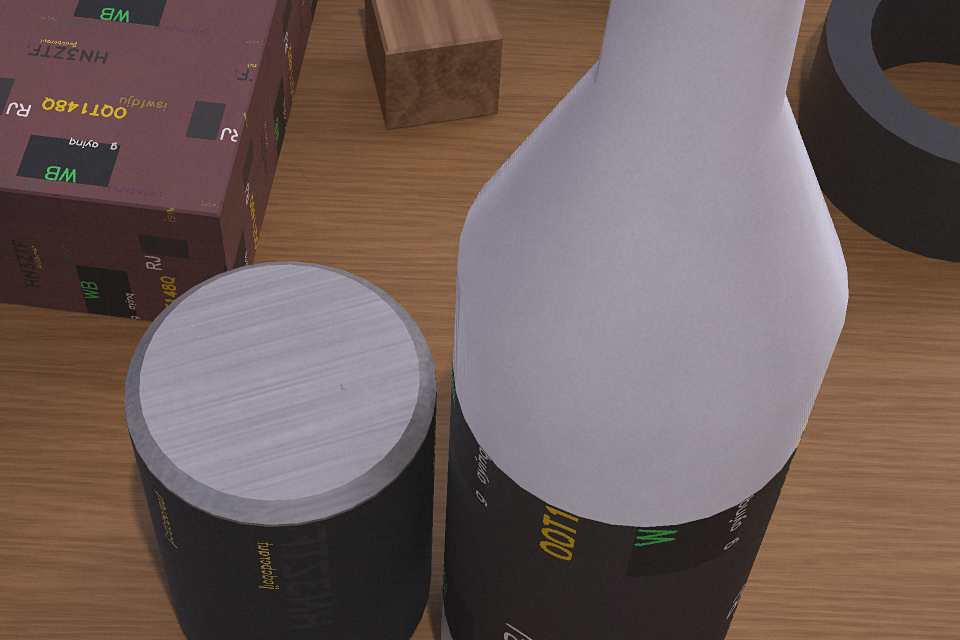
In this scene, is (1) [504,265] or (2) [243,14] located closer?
(1) [504,265]

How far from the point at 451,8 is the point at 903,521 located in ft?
0.729

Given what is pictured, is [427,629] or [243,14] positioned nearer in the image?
[427,629]

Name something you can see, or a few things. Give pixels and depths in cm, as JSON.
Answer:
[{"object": "can", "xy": [288, 455], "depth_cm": 39.1}]

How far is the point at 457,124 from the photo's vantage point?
59.4cm

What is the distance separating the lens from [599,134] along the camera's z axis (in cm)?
28.6

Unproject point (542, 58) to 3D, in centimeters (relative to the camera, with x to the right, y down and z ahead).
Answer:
(2.2, -9.4, 61.3)

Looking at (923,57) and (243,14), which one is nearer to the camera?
(243,14)

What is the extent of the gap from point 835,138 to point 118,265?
23.6 cm

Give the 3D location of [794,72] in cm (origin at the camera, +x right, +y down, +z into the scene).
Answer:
(11.3, -8.9, 61.4)

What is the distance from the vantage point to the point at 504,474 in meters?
0.345

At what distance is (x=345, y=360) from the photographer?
0.406m

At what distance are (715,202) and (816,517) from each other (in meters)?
0.248

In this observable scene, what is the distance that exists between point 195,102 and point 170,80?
0.040ft

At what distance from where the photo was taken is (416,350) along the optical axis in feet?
1.342

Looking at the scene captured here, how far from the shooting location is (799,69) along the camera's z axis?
0.615 m

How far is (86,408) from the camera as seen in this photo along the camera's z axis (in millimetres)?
524

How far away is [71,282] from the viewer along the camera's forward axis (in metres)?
0.530
